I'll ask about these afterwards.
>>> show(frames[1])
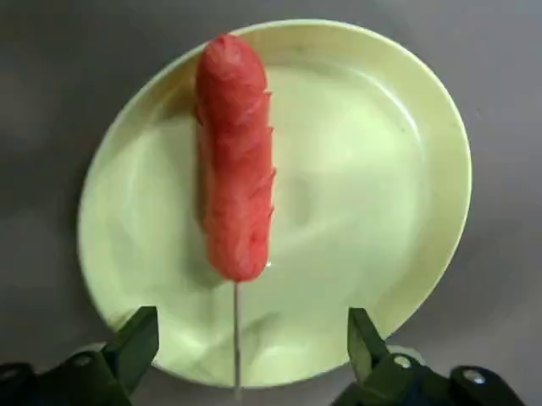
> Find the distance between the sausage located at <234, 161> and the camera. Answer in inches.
5.0 in
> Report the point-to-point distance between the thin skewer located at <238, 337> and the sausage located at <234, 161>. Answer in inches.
4.0 in
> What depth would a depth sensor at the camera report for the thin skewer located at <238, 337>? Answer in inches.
7.0 in
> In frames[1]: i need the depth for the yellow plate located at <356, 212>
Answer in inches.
6.9 in
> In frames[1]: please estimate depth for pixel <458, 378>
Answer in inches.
3.5 in
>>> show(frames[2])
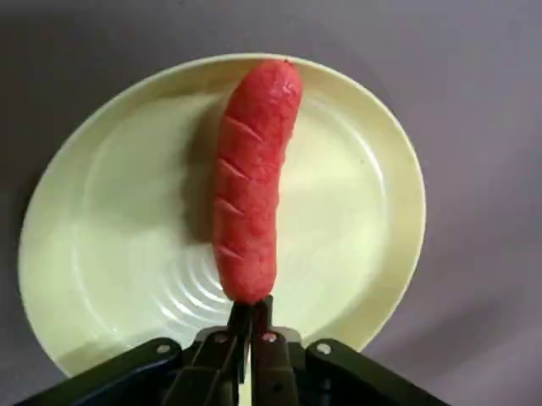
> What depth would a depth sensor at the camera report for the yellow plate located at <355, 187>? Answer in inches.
6.8 in
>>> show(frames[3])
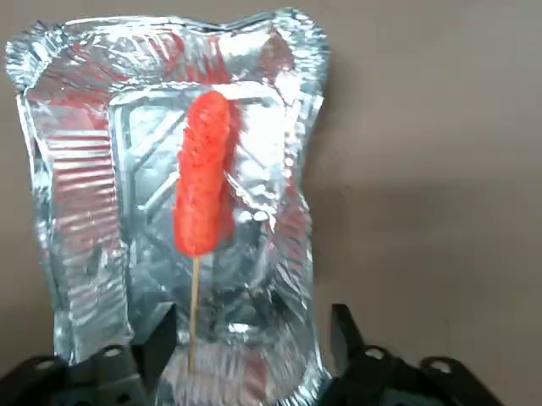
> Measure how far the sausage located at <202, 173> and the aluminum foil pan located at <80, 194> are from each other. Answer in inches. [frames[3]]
2.8 in
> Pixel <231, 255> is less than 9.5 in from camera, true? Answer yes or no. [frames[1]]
yes
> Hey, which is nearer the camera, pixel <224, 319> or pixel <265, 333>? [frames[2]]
pixel <265, 333>
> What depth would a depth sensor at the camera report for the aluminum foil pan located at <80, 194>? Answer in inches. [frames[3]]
7.5 in
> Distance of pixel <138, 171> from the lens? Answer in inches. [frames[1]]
5.5 in
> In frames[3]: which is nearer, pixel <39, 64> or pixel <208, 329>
pixel <39, 64>
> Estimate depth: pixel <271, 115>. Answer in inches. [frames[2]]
4.5 in
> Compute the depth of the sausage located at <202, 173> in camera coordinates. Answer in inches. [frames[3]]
7.5 in
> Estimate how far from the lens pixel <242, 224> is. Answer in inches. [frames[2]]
4.9 in
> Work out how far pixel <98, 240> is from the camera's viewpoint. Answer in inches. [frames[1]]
5.6 in
